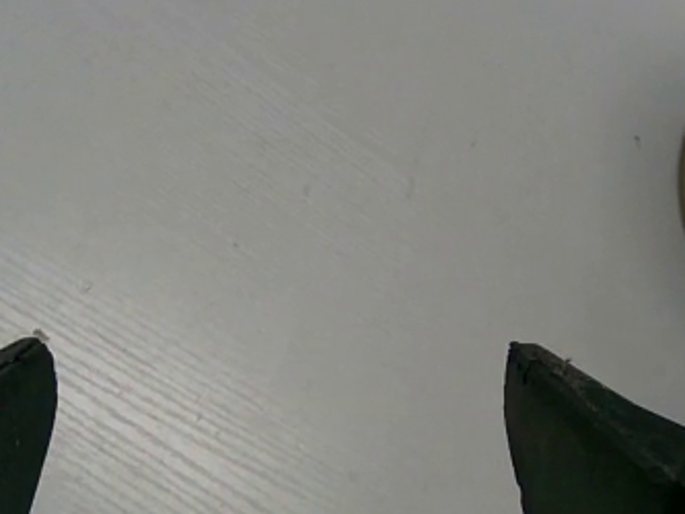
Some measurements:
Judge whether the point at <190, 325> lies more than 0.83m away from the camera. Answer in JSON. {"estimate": false}
